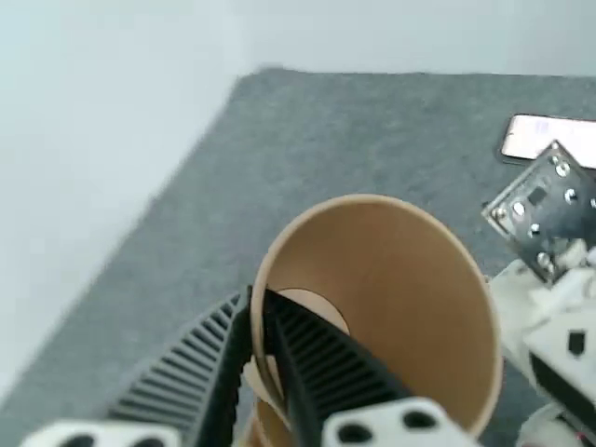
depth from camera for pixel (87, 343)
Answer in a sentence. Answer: In this image, the depth of pixel (87, 343) is roughly 0.420 meters.
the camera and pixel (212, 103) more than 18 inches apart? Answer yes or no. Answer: Yes
